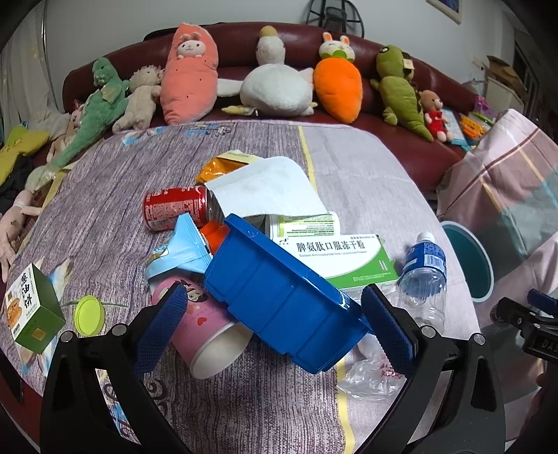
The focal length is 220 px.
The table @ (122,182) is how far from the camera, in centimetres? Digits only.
37.4
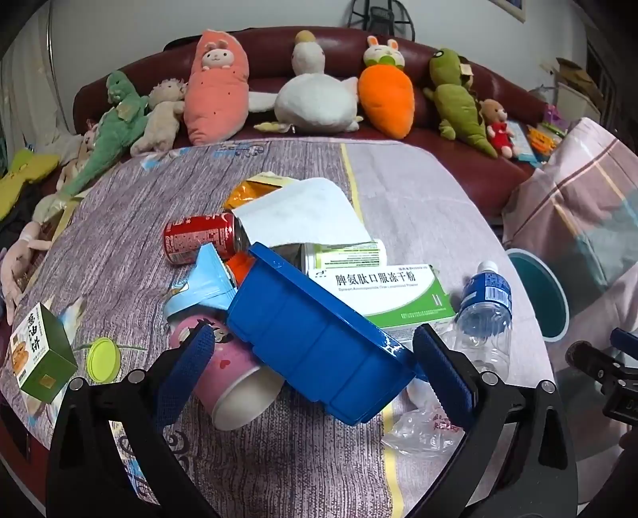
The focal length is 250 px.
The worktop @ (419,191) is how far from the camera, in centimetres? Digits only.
41.8
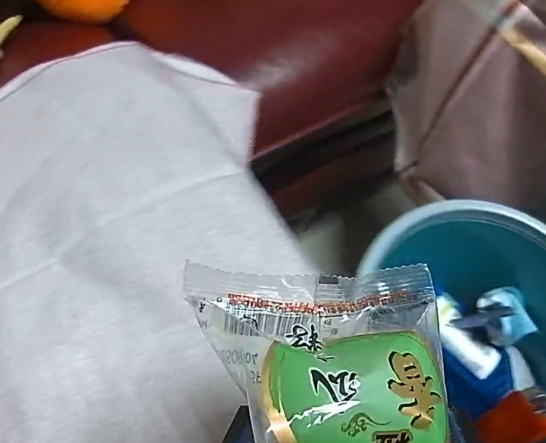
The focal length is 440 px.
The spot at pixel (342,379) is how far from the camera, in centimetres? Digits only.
8.8
